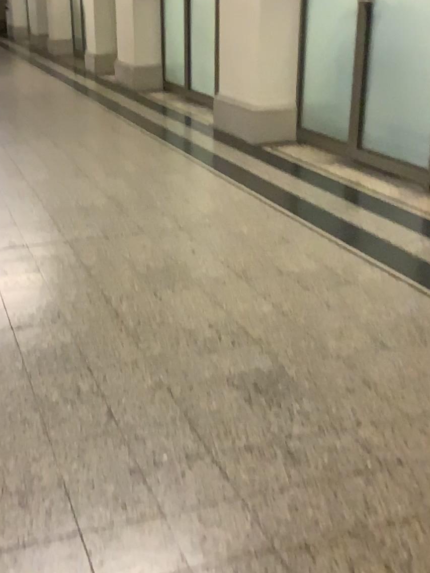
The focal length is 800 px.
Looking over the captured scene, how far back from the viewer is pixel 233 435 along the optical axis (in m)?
2.28

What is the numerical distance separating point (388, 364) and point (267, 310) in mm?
588

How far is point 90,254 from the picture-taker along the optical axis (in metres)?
3.74

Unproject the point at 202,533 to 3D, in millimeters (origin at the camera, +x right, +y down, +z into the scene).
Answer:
(-28, 573, 1866)

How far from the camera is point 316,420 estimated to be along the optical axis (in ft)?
7.76

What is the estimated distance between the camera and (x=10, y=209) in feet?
14.5

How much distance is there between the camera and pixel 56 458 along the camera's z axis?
2139 millimetres

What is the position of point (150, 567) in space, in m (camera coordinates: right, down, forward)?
(-0.14, 0.61, 1.75)

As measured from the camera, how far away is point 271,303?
10.6 feet

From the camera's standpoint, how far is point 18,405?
2.40m

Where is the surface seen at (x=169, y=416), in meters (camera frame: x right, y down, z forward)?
(-0.14, 0.38, 2.36)

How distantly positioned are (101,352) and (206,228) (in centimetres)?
156

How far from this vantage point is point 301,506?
1.97m

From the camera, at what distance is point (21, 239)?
3.94 metres
